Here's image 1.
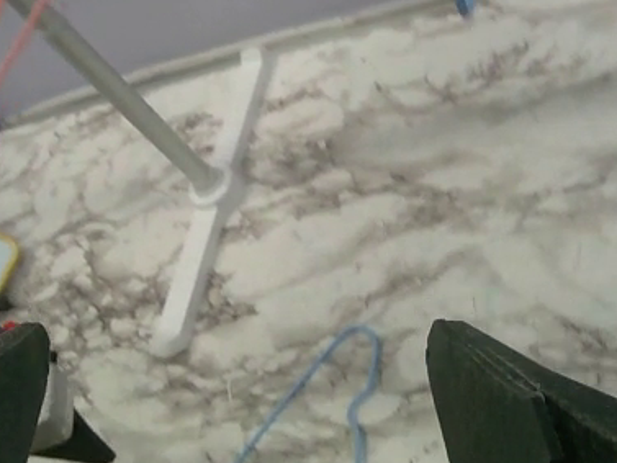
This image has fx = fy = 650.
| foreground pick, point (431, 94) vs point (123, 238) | point (431, 94) |
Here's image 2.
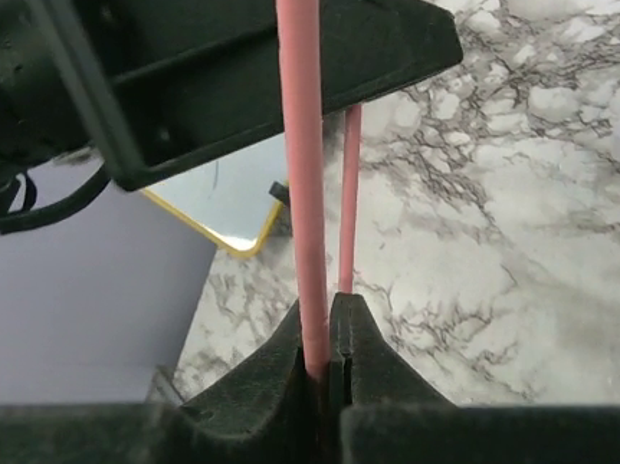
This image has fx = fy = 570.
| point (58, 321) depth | 64.2cm |
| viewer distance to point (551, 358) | 30.6cm |
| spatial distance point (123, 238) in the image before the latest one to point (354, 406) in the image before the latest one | 36.0cm |
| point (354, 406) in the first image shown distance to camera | 51.1cm |
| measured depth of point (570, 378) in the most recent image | 29.4cm |
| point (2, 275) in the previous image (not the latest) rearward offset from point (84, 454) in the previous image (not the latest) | 27.7cm |
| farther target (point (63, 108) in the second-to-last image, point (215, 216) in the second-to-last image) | point (63, 108) in the second-to-last image |
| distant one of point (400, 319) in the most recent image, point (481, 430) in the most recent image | point (400, 319) in the most recent image |
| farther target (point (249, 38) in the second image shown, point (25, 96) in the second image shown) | point (25, 96) in the second image shown |
